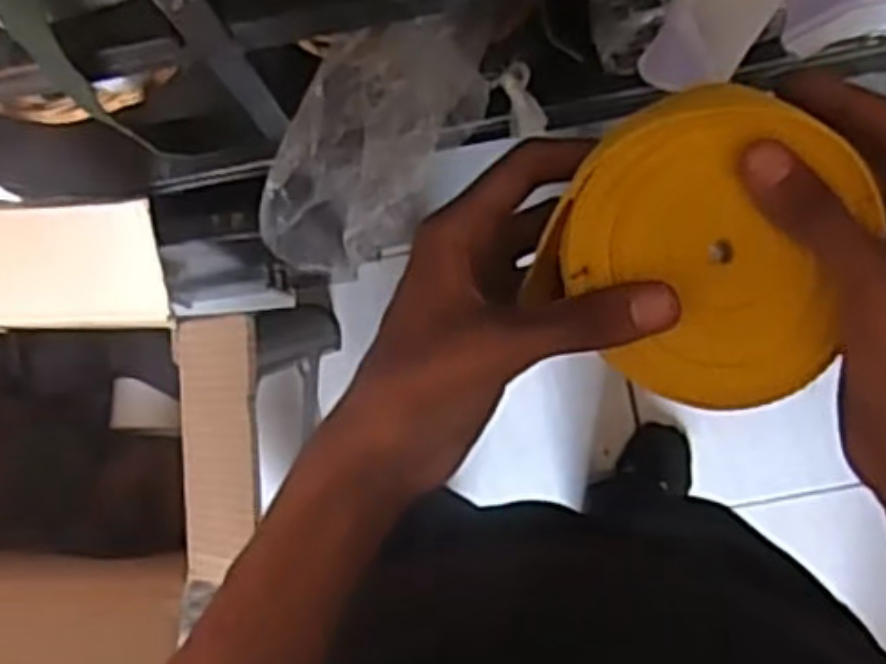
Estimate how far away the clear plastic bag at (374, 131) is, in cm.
54.8
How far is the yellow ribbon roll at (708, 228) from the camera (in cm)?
35.5
